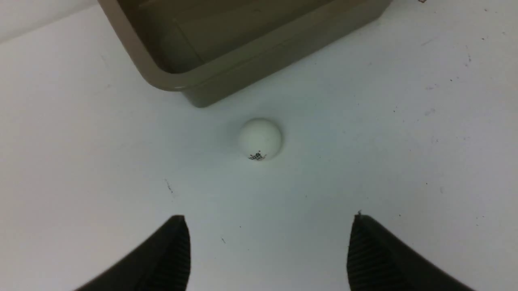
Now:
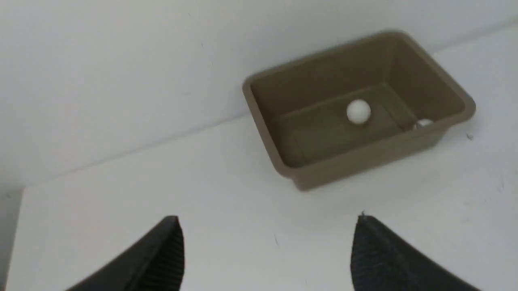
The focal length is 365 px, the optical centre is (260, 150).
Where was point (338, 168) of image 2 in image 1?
[252, 64]
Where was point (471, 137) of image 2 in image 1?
[423, 1]
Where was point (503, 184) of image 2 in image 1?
[471, 58]
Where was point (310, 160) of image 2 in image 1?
[207, 60]
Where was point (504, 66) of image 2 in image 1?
out of view
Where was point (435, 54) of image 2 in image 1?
out of view
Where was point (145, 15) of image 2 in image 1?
out of view
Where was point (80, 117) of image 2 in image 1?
out of view
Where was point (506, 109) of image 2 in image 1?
out of view
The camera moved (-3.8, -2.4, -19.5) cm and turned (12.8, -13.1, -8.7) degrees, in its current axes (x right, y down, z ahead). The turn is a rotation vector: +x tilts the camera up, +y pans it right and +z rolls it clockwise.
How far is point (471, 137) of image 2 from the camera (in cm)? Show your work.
Same point in image 1: (423, 1)
Lens distortion: small
Corrected for the turn = (423, 1) rotated by (-12.8, 13.1, 8.7) degrees = (540, 110)
Parallax in x = 540 - 471 = 69 px
Pixels from centre = 540 - 260 = 280 px
Depth = (focal length · move right - pixels from centre · move ahead) / parallax = (365 · (-3.8) - 280 · (-19.5)) / 69 = (-1387 - (-5460)) / 69 = 4073 / 69 = 59.0 cm
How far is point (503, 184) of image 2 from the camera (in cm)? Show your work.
Same point in image 1: (471, 58)
Lens distortion: small
Corrected for the turn = (471, 58) rotated by (-12.8, 13.1, 8.7) degrees = (602, 177)
Parallax in x = 602 - 503 = 99 px
Pixels from centre = 602 - 260 = 342 px
Depth = (focal length · move right - pixels from centre · move ahead) / parallax = (365 · (-3.8) - 342 · (-19.5)) / 99 = (-1387 - (-6669)) / 99 = 5282 / 99 = 53.4 cm
